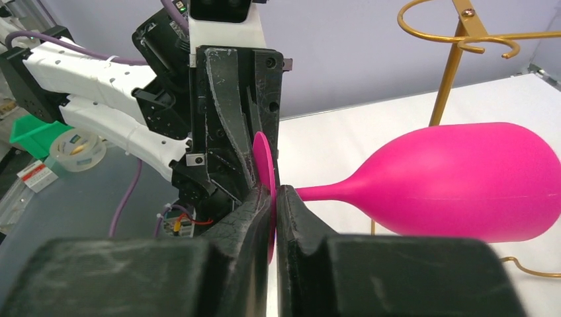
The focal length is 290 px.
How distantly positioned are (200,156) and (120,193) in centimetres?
49.7

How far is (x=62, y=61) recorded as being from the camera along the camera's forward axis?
358mm

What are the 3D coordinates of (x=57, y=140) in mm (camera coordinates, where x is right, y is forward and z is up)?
(-556, 710, 41)

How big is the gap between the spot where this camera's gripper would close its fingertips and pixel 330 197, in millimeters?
39

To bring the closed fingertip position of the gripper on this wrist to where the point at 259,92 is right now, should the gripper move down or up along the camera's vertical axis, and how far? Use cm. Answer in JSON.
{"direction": "up", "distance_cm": 6.4}

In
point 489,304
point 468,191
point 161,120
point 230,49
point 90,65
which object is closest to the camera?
point 489,304

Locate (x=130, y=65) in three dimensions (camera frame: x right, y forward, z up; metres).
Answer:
(-0.188, 0.360, 0.116)

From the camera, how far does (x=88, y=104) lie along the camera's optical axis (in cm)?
42.3

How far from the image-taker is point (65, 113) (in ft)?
1.381

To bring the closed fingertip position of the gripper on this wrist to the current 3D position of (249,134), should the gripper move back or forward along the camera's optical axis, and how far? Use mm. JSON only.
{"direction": "forward", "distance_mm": 47}

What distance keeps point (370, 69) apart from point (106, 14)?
58.8cm

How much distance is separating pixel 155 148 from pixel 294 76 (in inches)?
15.52

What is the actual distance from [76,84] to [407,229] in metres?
0.414

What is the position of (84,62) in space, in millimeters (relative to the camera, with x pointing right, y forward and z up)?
(-247, 360, 121)

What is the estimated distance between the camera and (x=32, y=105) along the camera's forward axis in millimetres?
409

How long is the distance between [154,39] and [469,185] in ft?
0.893

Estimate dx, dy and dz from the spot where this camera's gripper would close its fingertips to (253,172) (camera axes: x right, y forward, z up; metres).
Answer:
(-0.013, 0.028, 0.009)

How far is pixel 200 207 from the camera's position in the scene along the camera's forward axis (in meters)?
0.485

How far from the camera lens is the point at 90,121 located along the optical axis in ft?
1.391

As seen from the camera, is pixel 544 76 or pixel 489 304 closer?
pixel 489 304

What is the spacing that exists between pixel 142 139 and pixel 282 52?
37.4cm

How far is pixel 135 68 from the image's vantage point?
13.90 inches

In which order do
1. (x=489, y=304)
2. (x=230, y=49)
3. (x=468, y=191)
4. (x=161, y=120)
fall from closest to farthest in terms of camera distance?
(x=489, y=304), (x=468, y=191), (x=230, y=49), (x=161, y=120)

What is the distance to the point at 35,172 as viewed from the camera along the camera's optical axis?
695mm

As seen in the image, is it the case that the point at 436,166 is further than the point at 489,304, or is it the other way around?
the point at 436,166

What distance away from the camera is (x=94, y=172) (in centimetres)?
69.9
